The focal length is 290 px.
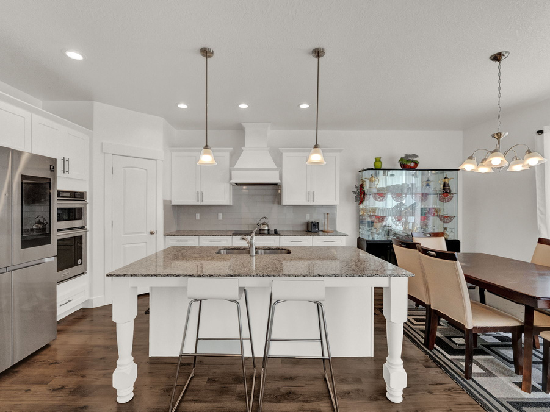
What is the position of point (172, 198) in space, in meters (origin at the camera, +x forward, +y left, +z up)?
(4.59, 1.67, 0.11)

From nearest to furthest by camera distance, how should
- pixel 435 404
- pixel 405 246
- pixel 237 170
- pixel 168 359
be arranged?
1. pixel 435 404
2. pixel 168 359
3. pixel 405 246
4. pixel 237 170

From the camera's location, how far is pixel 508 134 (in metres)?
4.20

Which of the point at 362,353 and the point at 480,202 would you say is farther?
the point at 480,202

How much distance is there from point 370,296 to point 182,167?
3428 millimetres

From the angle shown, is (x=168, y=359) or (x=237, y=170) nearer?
(x=168, y=359)

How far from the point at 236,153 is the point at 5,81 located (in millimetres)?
2990

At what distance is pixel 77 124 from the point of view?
3.43 m

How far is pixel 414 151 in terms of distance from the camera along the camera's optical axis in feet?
16.7

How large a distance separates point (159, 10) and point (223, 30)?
457 mm

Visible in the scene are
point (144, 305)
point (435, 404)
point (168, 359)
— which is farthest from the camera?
point (144, 305)

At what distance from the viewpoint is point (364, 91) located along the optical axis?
3.31 metres

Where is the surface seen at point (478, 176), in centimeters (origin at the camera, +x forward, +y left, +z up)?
(477, -327, 48)

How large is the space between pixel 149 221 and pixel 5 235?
2017 millimetres

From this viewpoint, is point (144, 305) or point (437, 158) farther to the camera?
point (437, 158)

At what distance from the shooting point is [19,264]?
2206mm

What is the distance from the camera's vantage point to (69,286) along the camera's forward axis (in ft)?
10.2

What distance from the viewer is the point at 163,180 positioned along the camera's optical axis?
14.1 ft

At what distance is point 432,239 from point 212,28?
11.1 feet

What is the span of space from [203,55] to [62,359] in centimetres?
282

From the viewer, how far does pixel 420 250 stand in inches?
98.3

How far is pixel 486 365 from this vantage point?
237cm

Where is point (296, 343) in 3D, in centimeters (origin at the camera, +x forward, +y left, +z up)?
(235, -17, -112)
